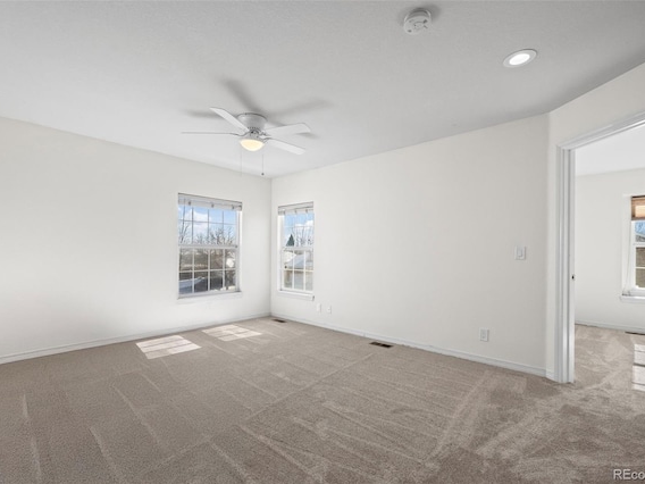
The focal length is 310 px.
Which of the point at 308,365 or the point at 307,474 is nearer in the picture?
the point at 307,474

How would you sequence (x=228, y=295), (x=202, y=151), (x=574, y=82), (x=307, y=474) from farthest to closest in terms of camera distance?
(x=228, y=295), (x=202, y=151), (x=574, y=82), (x=307, y=474)

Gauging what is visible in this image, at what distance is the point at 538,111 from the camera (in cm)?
295

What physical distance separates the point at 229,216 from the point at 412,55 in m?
3.86

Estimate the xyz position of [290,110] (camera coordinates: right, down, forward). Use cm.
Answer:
(-30, -123, 295)

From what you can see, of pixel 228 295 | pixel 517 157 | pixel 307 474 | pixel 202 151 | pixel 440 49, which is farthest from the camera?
pixel 228 295

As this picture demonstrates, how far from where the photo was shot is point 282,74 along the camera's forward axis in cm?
234

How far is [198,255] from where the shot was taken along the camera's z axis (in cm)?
481

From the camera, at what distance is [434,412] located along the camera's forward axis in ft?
7.47

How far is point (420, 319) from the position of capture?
3.80 meters

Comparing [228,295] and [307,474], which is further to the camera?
[228,295]

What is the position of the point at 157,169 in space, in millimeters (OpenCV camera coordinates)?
(-2235, -977, 4256)

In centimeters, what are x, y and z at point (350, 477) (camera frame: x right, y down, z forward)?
(15, 123, 164)

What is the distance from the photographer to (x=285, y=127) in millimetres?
2734

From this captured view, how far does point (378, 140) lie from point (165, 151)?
2822 millimetres

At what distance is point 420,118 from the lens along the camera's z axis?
311cm

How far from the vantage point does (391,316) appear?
13.4 feet

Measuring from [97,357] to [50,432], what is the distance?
152 cm

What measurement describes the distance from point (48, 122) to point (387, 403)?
428cm

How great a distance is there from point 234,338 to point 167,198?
2.13 meters

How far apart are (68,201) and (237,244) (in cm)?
229

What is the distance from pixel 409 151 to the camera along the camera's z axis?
3946 millimetres

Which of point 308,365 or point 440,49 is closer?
point 440,49
